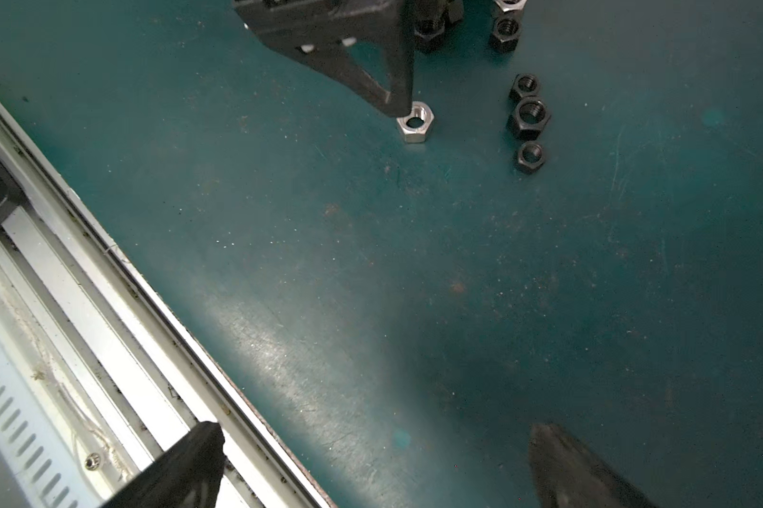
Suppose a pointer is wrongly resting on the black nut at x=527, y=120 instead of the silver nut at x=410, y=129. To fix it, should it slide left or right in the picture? left
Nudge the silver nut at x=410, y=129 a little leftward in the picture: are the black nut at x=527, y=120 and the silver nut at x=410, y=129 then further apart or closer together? further apart
